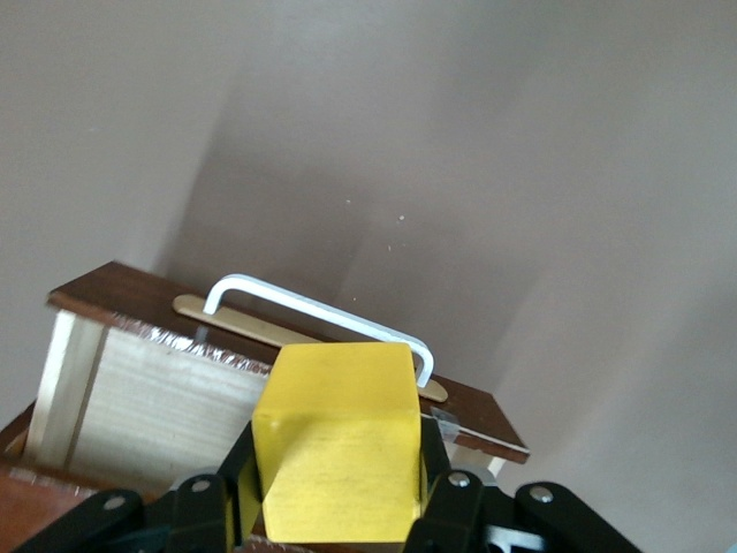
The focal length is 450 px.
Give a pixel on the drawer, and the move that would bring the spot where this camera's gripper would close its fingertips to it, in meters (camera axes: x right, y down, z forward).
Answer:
[173,403], offset (-0.146, 0.040, 0.188)

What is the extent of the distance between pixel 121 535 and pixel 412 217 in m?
0.372

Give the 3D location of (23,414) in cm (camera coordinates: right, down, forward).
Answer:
(-24.0, 9.4, 30.4)

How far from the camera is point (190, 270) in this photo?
1.450 feet

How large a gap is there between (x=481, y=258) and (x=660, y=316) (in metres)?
0.223

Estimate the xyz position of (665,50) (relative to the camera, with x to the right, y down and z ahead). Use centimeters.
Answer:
(26.8, -20.9, 40.3)

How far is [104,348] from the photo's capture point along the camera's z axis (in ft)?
1.092

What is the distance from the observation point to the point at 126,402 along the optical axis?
0.348 meters

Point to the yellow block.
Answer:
[337, 445]

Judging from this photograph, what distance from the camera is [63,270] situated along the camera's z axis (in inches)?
17.00

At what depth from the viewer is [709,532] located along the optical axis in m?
0.612

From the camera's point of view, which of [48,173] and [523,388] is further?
[523,388]

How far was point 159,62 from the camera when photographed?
38.0 centimetres

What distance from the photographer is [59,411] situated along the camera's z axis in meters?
0.309

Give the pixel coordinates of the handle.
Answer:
[317,310]

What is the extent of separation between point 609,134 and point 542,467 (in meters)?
0.397

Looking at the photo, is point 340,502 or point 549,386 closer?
point 340,502

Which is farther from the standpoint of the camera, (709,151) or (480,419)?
(709,151)

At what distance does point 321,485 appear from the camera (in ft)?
0.440
